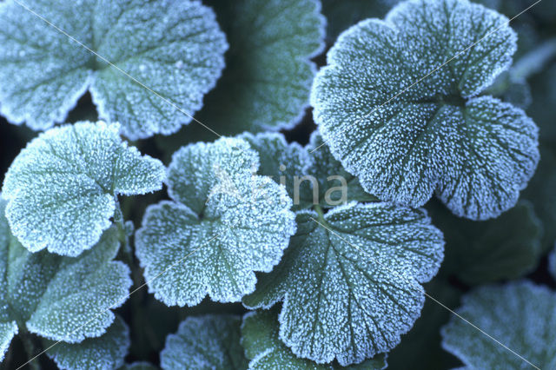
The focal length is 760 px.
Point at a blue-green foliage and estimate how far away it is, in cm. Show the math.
Position in the image: (214, 225)
Opposite edges: (168, 303), (255, 152)
Apparent size = sqrt((255 - 168)^2 + (303 - 152)^2) = 174 px
Physical size: about 4.3 cm
Distance = focal length * physical size / apparent size = 760 * 4.3 / 174 = 18.8 cm
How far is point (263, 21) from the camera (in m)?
0.225
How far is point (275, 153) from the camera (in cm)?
20.0
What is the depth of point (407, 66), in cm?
19.3
